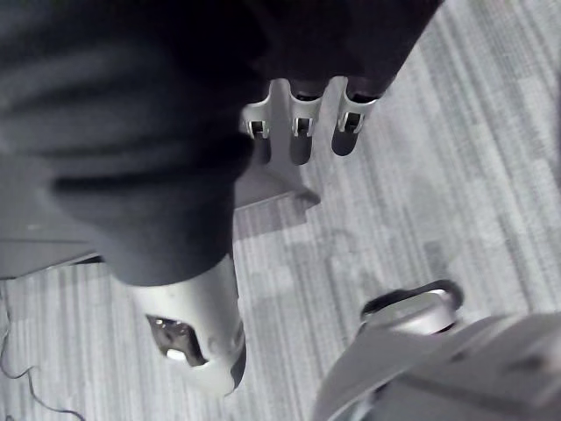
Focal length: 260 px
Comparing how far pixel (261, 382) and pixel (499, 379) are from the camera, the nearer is pixel (499, 379).
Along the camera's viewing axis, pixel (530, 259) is 494 millimetres out.
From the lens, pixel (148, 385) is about 762 millimetres away.
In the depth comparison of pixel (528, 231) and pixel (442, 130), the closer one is pixel (528, 231).
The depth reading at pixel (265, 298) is 714 millimetres.
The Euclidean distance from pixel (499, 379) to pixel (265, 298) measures 634 millimetres.
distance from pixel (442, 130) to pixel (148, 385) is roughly 1015 millimetres
